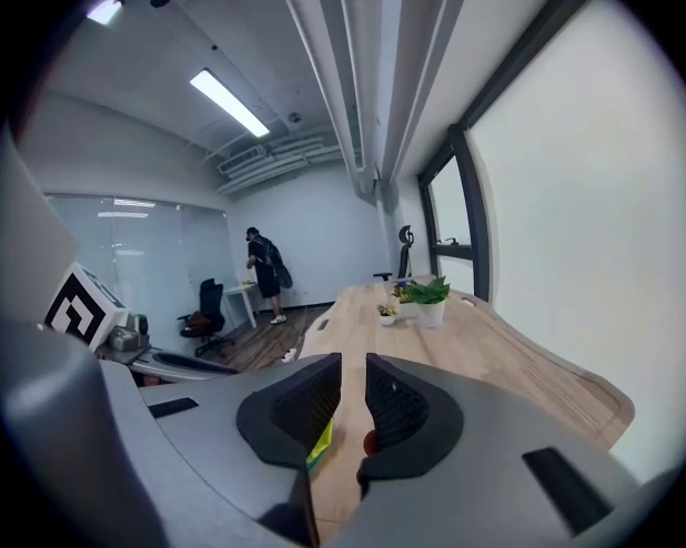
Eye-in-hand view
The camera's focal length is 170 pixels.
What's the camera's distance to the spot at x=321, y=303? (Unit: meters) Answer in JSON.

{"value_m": 3.31}

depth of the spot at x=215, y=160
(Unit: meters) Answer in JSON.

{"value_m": 2.55}

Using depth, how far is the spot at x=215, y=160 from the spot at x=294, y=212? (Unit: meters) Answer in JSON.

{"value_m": 2.01}

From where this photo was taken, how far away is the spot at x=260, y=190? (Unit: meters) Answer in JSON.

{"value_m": 3.14}

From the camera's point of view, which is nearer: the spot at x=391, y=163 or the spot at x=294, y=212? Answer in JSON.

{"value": "spot at x=391, y=163"}

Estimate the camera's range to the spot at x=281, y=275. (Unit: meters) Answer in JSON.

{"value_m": 2.84}

